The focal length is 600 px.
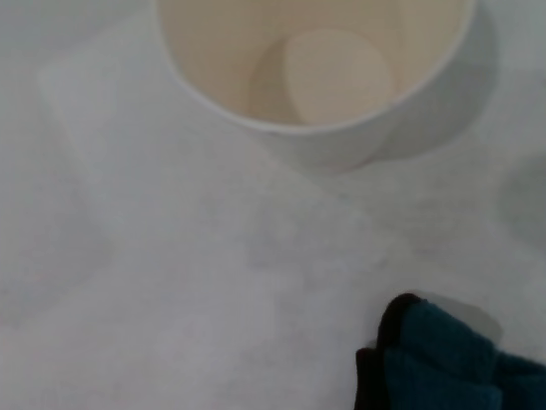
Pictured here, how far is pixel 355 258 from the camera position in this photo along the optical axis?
0.681ft

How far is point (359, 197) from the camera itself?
0.211m

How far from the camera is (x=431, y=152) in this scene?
211mm

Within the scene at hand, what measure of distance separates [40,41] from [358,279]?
6.07 inches

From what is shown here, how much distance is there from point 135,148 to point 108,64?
0.036 m

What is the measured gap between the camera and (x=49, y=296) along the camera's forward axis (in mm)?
219

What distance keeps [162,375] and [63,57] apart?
12.6 cm

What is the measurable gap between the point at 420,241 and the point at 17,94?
162mm

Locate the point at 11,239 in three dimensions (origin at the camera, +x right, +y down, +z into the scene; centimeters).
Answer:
(-9.5, 1.2, 22.5)

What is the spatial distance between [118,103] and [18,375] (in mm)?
102

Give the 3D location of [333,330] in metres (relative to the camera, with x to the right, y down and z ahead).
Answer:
(0.021, 0.042, 0.205)

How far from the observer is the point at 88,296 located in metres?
0.217

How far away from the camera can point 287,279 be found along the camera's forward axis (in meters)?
0.210

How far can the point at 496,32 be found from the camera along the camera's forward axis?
8.46 inches

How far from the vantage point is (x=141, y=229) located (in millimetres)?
220

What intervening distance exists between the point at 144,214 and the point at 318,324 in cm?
7.4

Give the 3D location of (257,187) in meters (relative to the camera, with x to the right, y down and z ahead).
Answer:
(-0.006, -0.006, 0.217)

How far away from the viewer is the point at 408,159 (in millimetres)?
212
